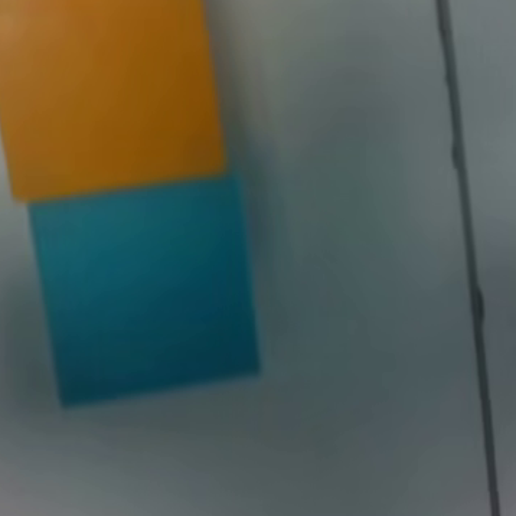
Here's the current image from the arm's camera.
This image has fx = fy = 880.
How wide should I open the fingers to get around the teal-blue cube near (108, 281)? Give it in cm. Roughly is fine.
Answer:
4 cm
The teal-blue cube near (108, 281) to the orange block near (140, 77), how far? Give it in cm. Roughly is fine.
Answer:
4 cm
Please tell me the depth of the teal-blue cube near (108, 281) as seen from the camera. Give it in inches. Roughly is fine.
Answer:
7 in
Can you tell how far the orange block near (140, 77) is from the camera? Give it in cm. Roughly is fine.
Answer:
17 cm
